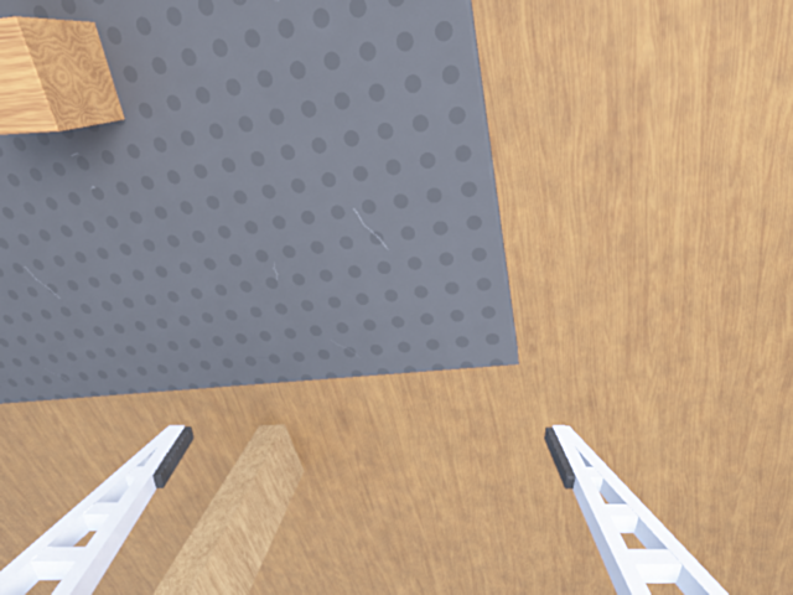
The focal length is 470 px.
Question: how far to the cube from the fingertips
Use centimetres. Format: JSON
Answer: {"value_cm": 25.5}

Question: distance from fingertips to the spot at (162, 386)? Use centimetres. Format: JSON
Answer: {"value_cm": 32.6}

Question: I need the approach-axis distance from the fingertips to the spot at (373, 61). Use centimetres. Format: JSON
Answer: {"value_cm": 17.5}

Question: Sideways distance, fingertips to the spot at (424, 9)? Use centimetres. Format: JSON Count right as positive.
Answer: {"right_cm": 2.0}

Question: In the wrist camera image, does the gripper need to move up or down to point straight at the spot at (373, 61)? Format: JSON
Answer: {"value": "up"}

